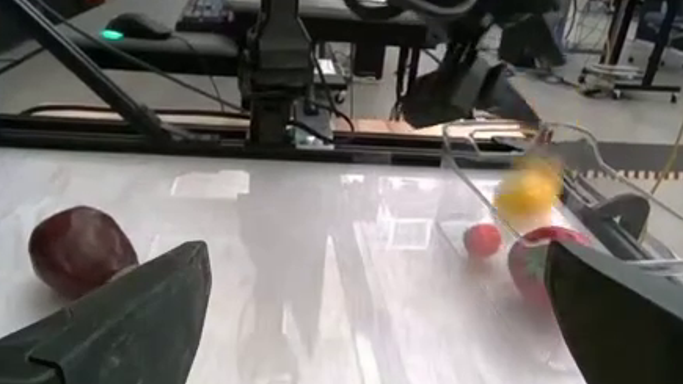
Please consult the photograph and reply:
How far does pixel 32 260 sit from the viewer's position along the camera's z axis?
15.10 inches

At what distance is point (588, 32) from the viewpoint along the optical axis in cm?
470.2

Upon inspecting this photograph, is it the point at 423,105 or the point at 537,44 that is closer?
the point at 423,105

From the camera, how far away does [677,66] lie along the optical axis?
4.806 metres

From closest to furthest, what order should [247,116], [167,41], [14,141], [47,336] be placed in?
[47,336]
[14,141]
[247,116]
[167,41]

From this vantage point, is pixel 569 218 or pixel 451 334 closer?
pixel 451 334

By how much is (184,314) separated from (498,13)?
32.4 cm

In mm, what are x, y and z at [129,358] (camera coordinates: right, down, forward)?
(-31, 24, 73)

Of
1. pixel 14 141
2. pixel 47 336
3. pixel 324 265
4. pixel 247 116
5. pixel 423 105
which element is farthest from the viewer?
pixel 247 116

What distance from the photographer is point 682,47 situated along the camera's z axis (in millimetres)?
4689

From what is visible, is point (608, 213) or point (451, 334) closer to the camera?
point (451, 334)

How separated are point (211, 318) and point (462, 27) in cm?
29.1

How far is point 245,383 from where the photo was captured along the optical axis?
350 mm

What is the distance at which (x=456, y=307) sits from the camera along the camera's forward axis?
17.41 inches

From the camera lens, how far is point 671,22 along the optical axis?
4.047 meters

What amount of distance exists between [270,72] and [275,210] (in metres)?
0.172

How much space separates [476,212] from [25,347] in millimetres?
571

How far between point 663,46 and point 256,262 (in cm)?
473.0

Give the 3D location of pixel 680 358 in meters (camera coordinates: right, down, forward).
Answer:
(0.048, 0.023, 0.073)

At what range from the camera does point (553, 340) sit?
414 mm

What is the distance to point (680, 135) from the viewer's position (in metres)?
3.186

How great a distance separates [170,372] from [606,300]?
0.248 feet

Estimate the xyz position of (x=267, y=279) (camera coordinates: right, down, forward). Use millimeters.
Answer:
(-66, 78, 456)
